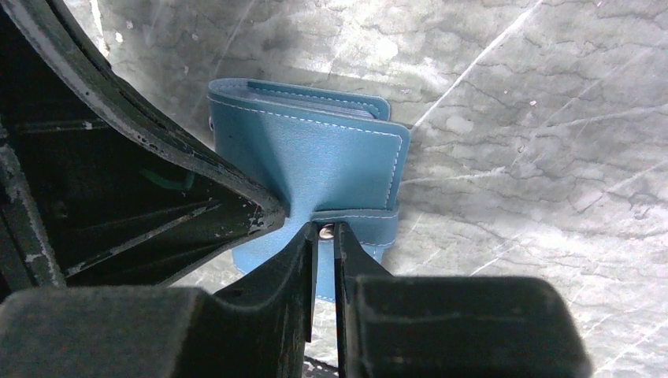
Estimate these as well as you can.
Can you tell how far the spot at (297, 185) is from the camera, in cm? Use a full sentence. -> The spot at (297, 185) sits 14.0 centimetres from the camera.
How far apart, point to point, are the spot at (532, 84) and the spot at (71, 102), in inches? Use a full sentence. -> The spot at (71, 102) lies at a distance from the spot at (532, 84) of about 5.2 inches.
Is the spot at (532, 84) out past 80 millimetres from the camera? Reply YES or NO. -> YES.
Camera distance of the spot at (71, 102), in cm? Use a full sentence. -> The distance from the camera to the spot at (71, 102) is 7.3 centimetres.
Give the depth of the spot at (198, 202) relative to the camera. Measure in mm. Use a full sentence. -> The distance from the camera to the spot at (198, 202) is 116 millimetres.
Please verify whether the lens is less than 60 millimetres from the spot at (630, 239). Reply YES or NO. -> NO.
